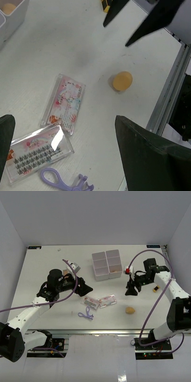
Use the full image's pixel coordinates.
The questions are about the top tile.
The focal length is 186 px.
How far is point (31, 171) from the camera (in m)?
0.305
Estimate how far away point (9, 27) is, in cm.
35.3
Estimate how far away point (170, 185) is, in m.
0.067
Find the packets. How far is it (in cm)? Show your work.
Location: (37, 152)
Edge pixels: (28, 134), (43, 167)
Size in the image = √((43 - 28)² + (167 - 134)²) = 36 px
Real size ≈ 6.2 cm
Depth = focal length × real size / size in the image = 186 × 6.2 / 36 = 32.0 cm
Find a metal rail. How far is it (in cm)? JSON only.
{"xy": [168, 92], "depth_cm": 50.7}
